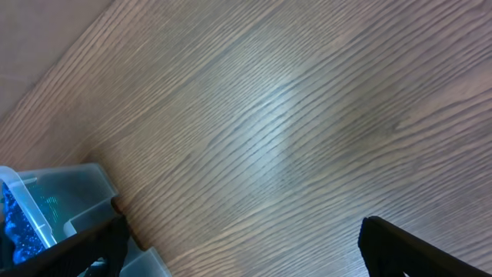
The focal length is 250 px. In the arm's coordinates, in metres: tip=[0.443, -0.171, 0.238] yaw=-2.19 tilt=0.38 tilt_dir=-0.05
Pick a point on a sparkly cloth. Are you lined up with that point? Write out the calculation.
Sparkly cloth: at (19, 231)
Going straight down, the gripper lands at: (284, 143)
Error right in the image: about -0.312 m
Error up in the image: about -0.103 m
Image right, in the arm's axes = (cos(yaw), sin(yaw)) = (cos(-2.19), sin(-2.19)) = (-0.580, -0.814)
Image up, in the arm's axes = (-sin(yaw), cos(yaw)) = (0.814, -0.580)
Move = error right * image right + error up * image up = -0.312 * (-0.580, -0.814) + (-0.103) * (0.814, -0.580) = (0.097, 0.314) m
Target = tip + move = (0.443, -0.171) + (0.097, 0.314) = (0.540, 0.143) m
Distance to move = sqrt(0.097^2 + 0.314^2) = 0.329 m
Lined up (within 0.02 m)? 0.329 >= 0.02, so no
